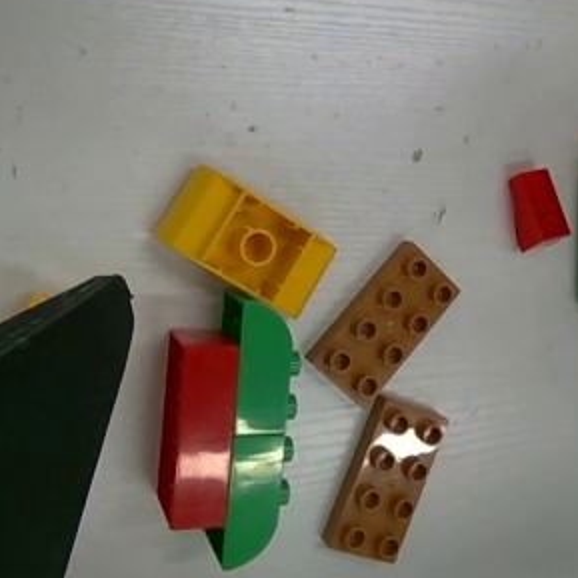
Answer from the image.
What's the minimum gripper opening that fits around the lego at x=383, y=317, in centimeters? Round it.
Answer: roughly 3cm
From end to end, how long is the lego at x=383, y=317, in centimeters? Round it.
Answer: It comes to about 6cm.
